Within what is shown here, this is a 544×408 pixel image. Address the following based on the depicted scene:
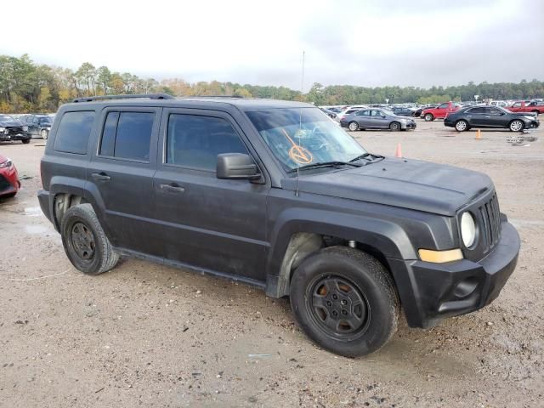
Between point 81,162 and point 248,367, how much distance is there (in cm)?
286

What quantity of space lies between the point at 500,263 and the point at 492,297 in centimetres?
24

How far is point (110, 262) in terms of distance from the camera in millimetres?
4875

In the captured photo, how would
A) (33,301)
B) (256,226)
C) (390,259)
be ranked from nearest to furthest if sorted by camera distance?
(390,259) < (256,226) < (33,301)

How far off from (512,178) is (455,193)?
27.0 feet

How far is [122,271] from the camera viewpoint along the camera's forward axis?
5.12 m

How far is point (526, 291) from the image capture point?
4.29 meters

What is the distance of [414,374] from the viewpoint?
3117 millimetres

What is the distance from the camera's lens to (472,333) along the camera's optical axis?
11.9 ft

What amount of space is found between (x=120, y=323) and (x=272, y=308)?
4.43 ft

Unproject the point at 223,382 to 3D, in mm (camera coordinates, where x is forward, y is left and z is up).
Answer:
(3068, 334, -1222)

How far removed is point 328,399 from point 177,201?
79.7 inches

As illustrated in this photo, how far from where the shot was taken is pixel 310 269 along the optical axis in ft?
10.9

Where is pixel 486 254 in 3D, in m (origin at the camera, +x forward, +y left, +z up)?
(3.18, -1.52, -0.36)

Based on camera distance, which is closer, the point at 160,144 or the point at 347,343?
the point at 347,343

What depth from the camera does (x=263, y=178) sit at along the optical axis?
3.44 m

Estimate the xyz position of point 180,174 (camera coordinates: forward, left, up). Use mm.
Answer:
(3900, 793, 255)

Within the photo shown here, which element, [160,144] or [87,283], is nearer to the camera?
[160,144]

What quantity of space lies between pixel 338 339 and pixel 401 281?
703 mm

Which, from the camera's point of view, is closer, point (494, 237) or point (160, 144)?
point (494, 237)

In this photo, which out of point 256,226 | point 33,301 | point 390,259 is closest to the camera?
point 390,259

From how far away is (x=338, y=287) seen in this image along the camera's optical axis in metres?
3.27

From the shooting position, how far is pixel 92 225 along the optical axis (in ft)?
15.4
